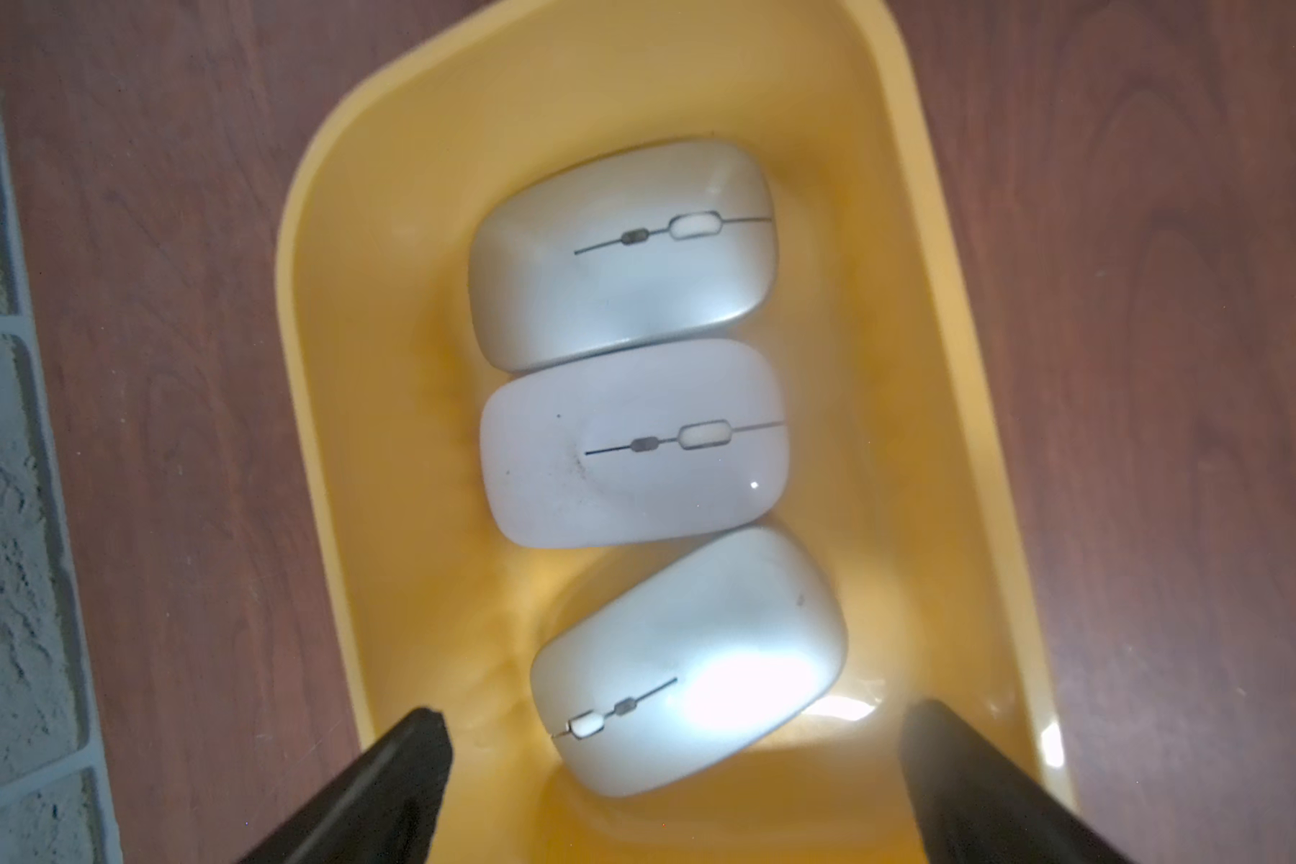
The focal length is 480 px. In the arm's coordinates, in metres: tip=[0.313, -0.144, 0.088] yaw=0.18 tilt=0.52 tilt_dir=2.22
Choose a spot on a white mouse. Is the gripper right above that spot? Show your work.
White mouse: pixel (713, 652)
Spot straight below the gripper: (725, 622)
Offset right in the image ≈ -0.004 m
Offset up in the image ≈ -0.008 m
Image right, in the arm's axes = (cos(yaw), sin(yaw)) = (cos(0.18), sin(0.18)) = (0.984, 0.179)
Image up, in the arm's axes = (-sin(yaw), cos(yaw)) = (-0.179, 0.984)
Move = offset right × image right + offset up × image up = -0.004 × (0.984, 0.179) + (-0.008) × (-0.179, 0.984) = (-0.003, -0.009) m
Target = tip + move = (0.313, -0.144) + (-0.003, -0.009) = (0.310, -0.153) m
Distance to move = √((-0.003)² + (-0.009)²) = 0.009 m
Lined up (within 0.02 m)? 0.009 < 0.02, so yes
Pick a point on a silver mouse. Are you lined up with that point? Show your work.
Silver mouse: pixel (626, 253)
Spot straight below the gripper: (725, 622)
Offset right in the image ≈ -0.029 m
Offset up in the image ≈ 0.105 m
Image right, in the arm's axes = (cos(yaw), sin(yaw)) = (cos(0.18), sin(0.18)) = (0.984, 0.179)
Image up, in the arm's axes = (-sin(yaw), cos(yaw)) = (-0.179, 0.984)
Move = offset right × image right + offset up × image up = -0.029 × (0.984, 0.179) + 0.105 × (-0.179, 0.984) = (-0.047, 0.098) m
Target = tip + move = (0.313, -0.144) + (-0.047, 0.098) = (0.266, -0.046) m
Distance to move = √((-0.047)² + 0.098²) = 0.109 m
Lined up (within 0.02 m)? 0.109 ≥ 0.02, so no
